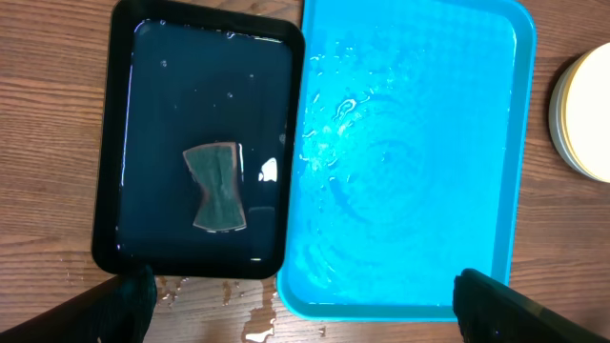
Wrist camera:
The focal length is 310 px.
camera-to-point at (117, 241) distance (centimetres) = 32.7
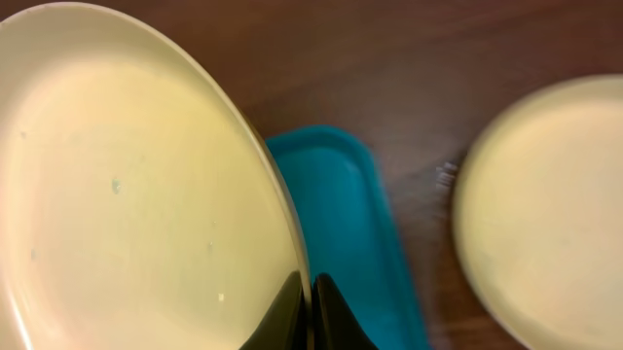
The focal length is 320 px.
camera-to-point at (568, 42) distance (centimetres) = 23.2
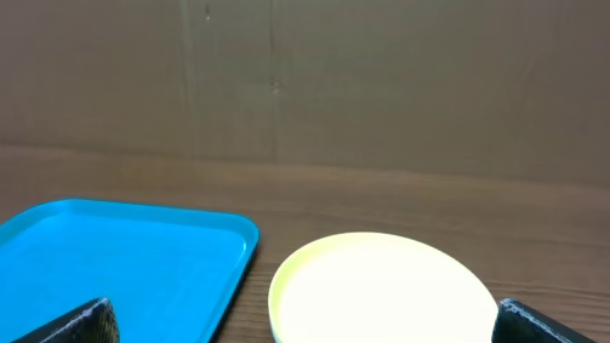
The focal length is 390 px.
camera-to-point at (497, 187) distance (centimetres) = 54.9
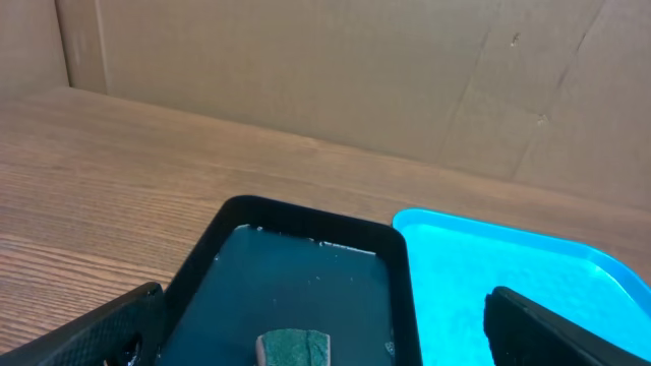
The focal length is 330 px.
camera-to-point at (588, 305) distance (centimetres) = 35.9
